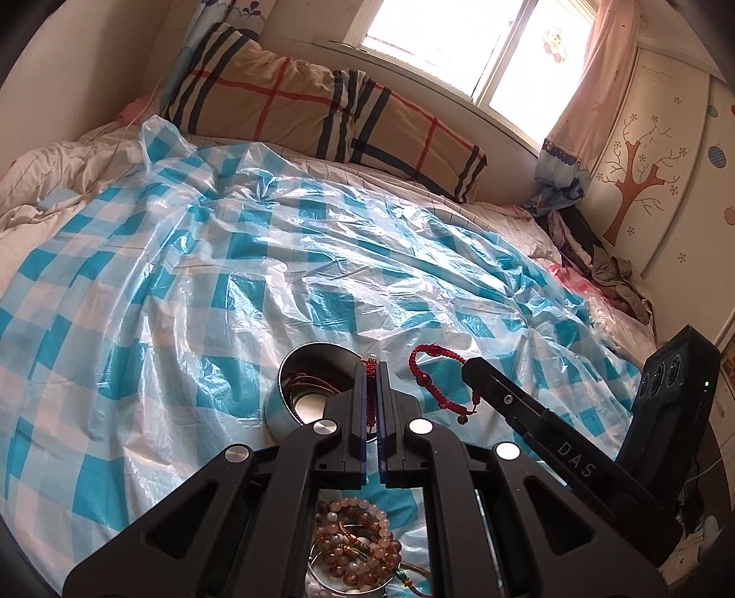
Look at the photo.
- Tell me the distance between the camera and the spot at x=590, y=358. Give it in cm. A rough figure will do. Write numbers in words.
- forty-seven centimetres
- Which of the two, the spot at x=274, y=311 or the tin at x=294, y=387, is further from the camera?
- the spot at x=274, y=311
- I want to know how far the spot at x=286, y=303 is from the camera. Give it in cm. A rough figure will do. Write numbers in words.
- thirty-one centimetres
